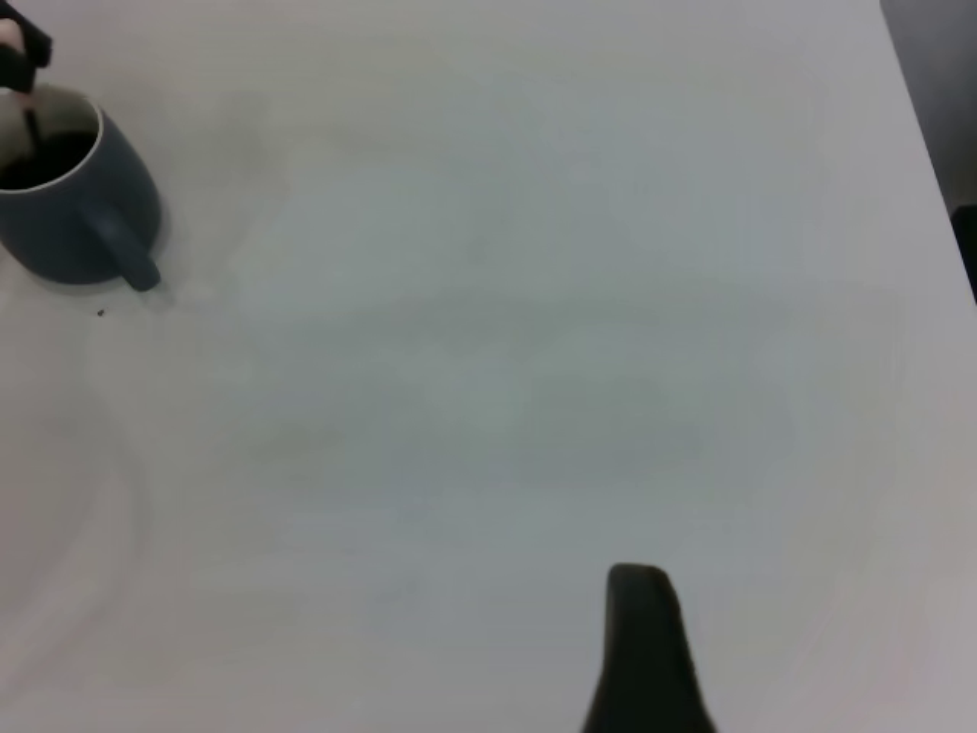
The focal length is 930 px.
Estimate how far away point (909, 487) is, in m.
0.503
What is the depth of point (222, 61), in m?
0.649
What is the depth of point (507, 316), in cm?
55.2
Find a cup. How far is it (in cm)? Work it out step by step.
Location: (69, 214)
Opposite edges: (80, 93), (80, 283)
Apparent size = 283 - 93 = 190 px
Physical size ~ 10.8 cm
Distance = focal length * physical size / apparent size = 930 * 10.8 / 190 = 52.9 cm
